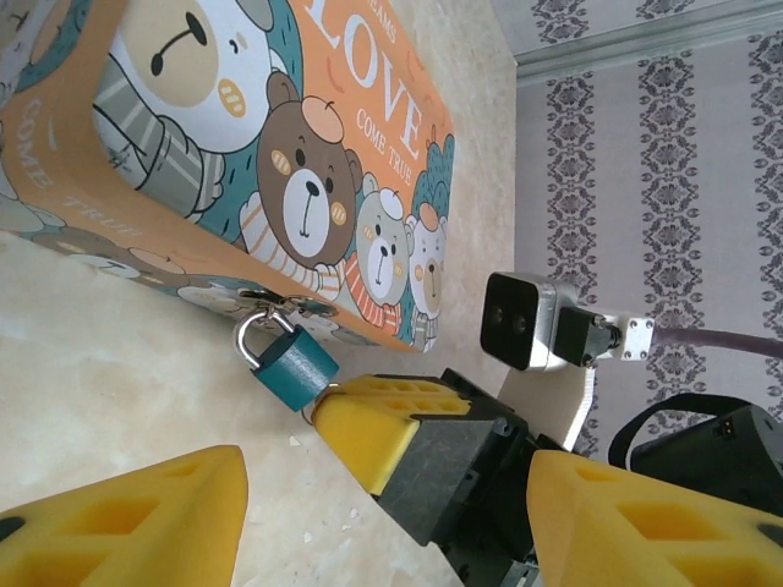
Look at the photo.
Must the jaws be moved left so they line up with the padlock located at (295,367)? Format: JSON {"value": true}
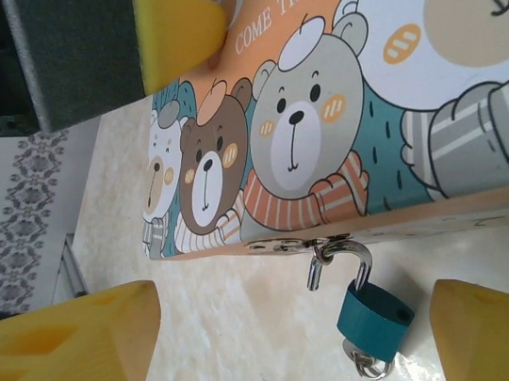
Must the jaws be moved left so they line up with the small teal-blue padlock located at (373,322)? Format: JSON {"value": false}
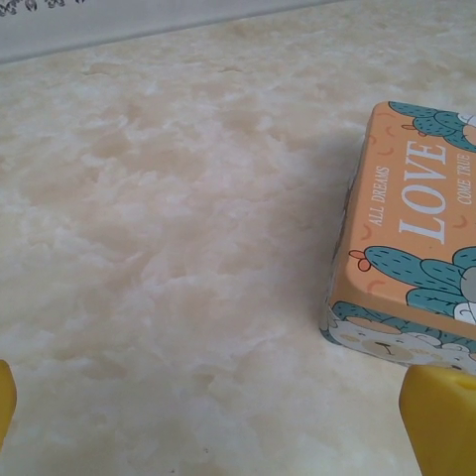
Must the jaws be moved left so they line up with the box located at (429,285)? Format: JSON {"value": false}
